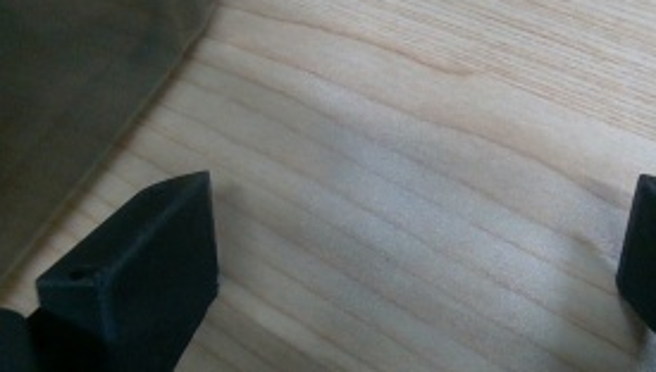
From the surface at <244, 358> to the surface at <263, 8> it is 3.5 in.
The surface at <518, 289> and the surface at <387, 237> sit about 1.1 in from each other.
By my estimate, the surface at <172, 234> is 3.0 in from the camera.
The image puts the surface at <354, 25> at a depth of 5.2 in.
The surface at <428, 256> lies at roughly 4.0 in from the camera.
